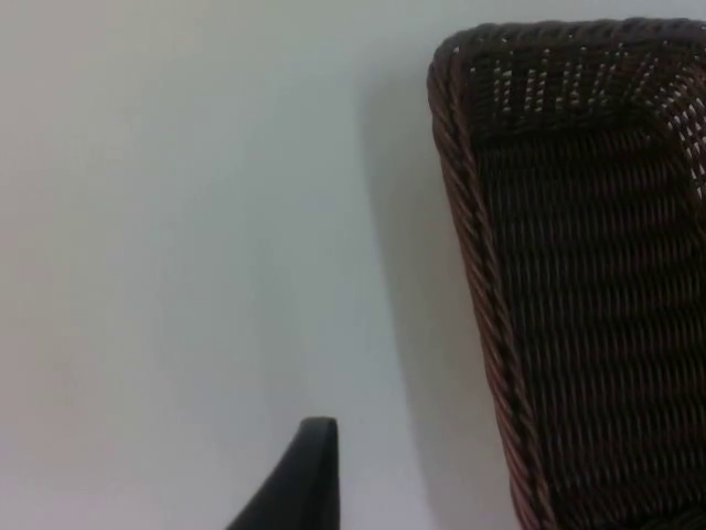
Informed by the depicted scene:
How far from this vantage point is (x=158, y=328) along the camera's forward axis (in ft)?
1.12

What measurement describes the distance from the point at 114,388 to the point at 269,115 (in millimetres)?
175

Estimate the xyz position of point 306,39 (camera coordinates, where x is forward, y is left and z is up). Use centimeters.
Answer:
(41.6, 3.1, 14.6)

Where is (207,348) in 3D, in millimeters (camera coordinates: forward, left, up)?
(343, 75, -36)

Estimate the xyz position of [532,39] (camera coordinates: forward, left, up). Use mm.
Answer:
(360, -93, 126)

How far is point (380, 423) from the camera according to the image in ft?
1.13

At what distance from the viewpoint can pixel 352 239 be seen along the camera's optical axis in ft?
1.24

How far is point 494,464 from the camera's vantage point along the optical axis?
0.35m

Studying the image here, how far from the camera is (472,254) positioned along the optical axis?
1.034ft

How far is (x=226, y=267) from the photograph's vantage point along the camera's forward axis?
0.36 metres

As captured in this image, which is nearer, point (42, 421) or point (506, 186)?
point (42, 421)

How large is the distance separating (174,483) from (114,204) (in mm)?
147

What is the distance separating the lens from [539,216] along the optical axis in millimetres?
387

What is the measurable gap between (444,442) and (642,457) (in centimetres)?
10.3

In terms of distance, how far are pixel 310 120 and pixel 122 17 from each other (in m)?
0.12

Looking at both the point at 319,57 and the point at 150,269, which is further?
the point at 319,57

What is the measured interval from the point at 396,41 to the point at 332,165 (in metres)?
0.10

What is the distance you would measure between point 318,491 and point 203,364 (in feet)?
0.75

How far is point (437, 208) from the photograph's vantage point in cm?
39.3

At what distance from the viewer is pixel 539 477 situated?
0.29m

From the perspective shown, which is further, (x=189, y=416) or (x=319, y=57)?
(x=319, y=57)
